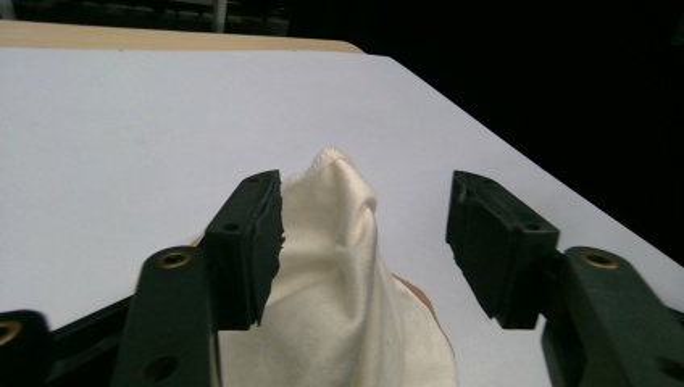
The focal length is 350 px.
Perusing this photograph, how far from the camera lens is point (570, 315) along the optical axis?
6.6cm

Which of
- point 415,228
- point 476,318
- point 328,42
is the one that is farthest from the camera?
point 328,42

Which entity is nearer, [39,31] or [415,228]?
[415,228]

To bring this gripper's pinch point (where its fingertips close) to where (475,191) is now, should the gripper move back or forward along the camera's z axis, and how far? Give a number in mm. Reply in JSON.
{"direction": "back", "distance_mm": 19}

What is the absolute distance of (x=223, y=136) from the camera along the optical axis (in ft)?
0.92

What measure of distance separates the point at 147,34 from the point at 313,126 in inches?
9.87

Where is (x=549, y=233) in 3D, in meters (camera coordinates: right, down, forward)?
(0.044, 0.008, 0.073)

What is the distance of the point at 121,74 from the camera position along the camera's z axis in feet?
0.97

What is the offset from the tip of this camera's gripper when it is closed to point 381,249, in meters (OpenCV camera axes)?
(0.018, 0.037, 0.135)

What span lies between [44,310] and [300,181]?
0.433 ft

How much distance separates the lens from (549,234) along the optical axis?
7.3 centimetres

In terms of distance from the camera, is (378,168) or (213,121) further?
(378,168)

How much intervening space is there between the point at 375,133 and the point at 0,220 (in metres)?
0.29

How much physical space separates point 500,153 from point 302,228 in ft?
1.26

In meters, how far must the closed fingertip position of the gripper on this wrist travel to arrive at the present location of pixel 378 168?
0.21

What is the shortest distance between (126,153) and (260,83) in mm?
170

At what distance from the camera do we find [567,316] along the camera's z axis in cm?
6.7

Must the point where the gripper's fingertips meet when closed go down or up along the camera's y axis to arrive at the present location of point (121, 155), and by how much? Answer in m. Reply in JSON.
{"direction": "up", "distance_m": 0.027}

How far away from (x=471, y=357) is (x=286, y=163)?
18.7 cm

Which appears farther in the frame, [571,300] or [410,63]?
[410,63]

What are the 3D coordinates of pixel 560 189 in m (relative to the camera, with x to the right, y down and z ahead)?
(0.261, -0.005, 0.416)

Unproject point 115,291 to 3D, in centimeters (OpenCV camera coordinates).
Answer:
(-10.9, 4.7, 16.7)

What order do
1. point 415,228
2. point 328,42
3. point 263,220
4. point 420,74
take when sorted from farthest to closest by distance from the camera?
point 420,74
point 328,42
point 415,228
point 263,220

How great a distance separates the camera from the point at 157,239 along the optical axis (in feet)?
0.64

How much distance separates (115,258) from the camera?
17.8 cm

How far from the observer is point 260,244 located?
0.261 feet

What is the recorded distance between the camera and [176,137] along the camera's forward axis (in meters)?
0.26
